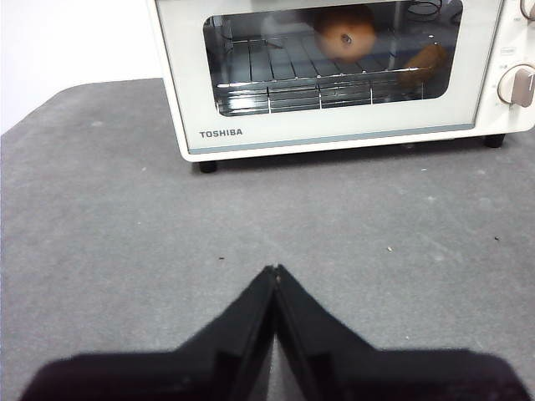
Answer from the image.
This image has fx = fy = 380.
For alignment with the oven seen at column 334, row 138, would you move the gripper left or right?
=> Right.
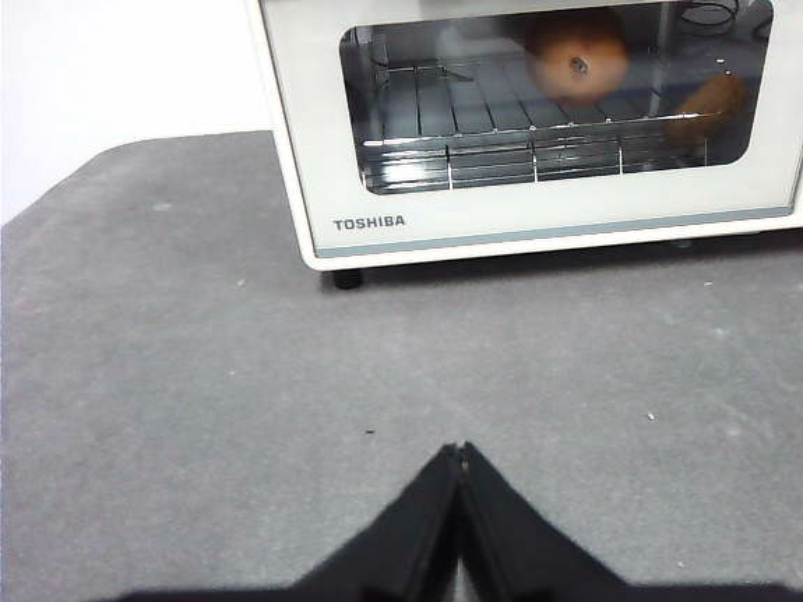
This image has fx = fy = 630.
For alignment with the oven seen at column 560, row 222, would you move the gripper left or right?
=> Right.
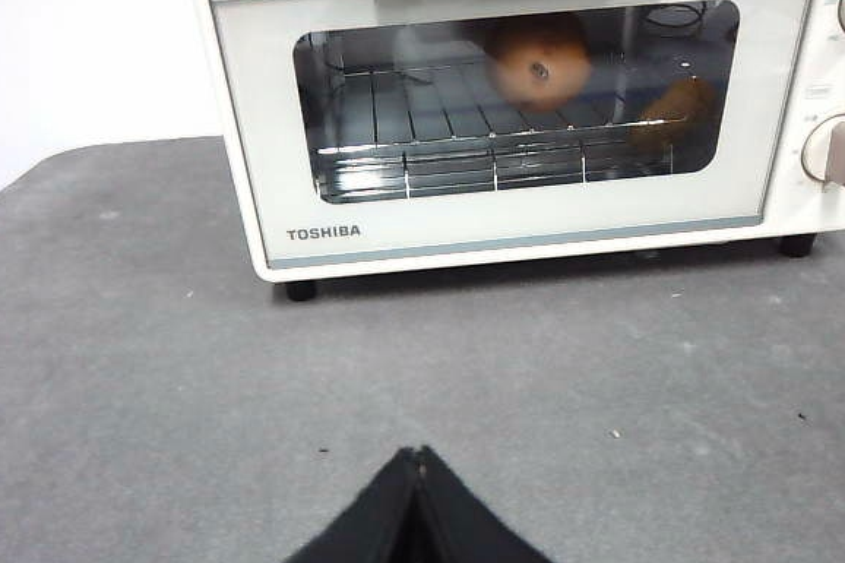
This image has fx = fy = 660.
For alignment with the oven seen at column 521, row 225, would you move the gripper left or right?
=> Right.
